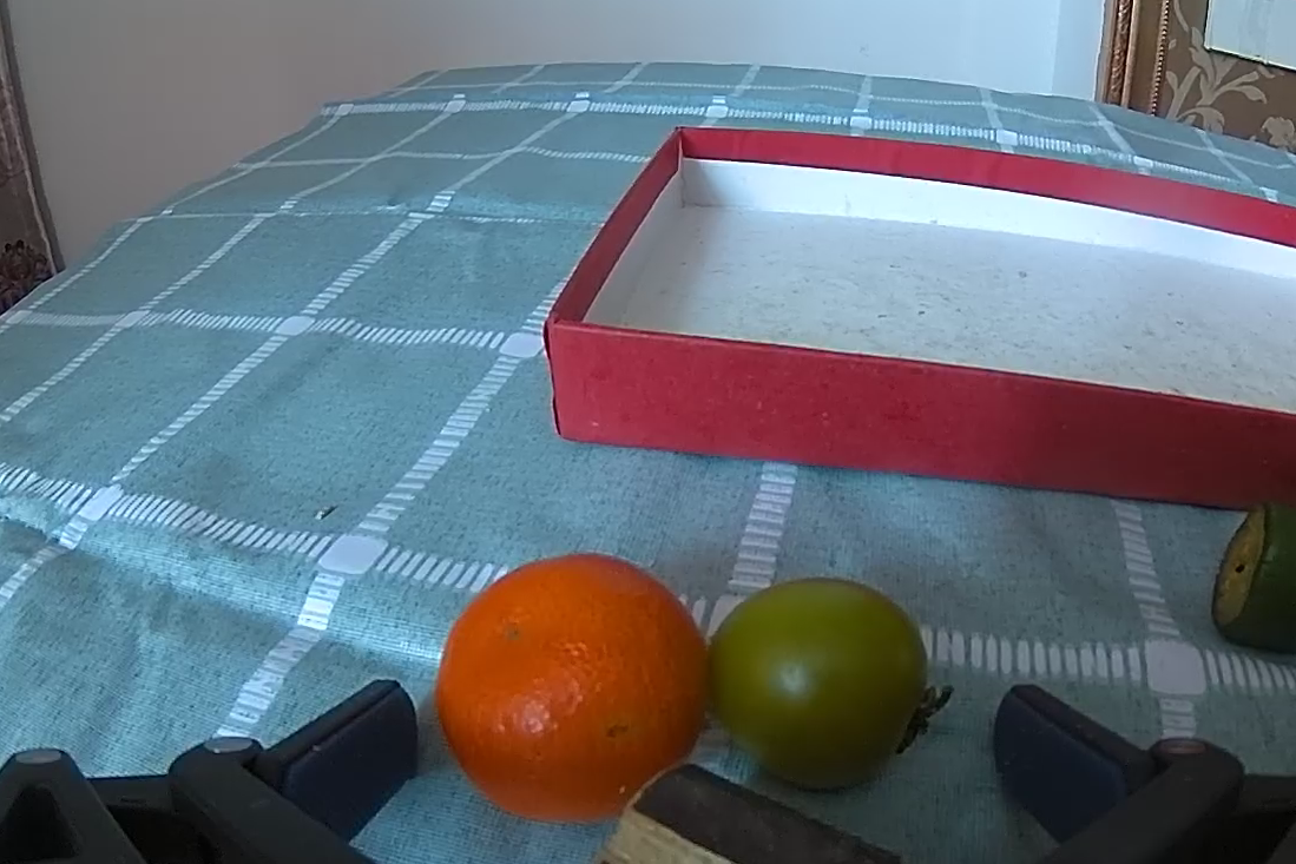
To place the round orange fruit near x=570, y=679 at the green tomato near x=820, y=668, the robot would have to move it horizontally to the right in the image.
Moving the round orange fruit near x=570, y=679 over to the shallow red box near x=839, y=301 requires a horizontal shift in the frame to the right.
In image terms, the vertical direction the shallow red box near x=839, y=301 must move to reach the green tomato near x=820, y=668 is down.
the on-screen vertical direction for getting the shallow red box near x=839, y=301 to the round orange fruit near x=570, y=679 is down
